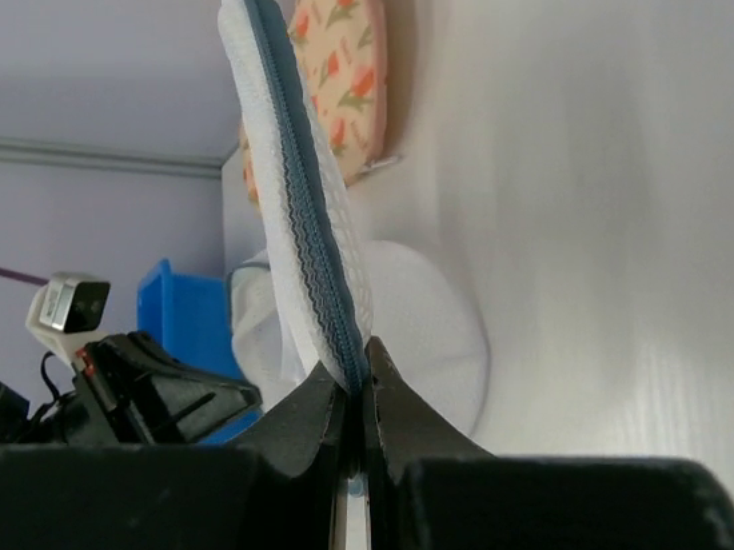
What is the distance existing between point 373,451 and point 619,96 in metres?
0.223

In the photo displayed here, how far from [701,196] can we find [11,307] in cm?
89.6

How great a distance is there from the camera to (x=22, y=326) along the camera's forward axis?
794mm

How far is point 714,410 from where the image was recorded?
197mm

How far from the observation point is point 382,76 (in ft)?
1.162

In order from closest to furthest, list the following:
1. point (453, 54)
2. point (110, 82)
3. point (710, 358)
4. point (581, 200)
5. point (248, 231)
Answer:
point (710, 358) < point (581, 200) < point (453, 54) < point (110, 82) < point (248, 231)

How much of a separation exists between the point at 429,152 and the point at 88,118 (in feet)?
1.915

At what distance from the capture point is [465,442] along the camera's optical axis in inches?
3.12

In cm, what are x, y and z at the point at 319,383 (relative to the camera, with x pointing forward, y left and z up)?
(10.5, 1.0, -2.2)

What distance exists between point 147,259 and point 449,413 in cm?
72.2

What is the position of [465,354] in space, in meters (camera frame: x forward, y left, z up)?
(0.317, -0.060, -0.048)

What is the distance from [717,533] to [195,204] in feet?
3.203

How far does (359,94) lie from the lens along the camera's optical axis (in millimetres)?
366

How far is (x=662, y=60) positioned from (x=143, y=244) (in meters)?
0.841

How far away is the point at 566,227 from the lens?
25.8cm

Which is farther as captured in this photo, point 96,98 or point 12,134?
point 12,134

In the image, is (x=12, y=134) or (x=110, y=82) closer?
(x=110, y=82)

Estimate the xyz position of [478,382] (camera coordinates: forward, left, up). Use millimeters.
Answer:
(310, -66, -64)

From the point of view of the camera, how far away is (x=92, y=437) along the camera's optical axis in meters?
0.367

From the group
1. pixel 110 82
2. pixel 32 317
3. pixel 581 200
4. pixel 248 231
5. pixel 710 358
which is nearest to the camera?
pixel 710 358

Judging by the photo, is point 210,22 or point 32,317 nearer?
point 32,317

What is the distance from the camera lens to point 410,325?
1.140ft

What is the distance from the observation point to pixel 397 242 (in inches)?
15.73
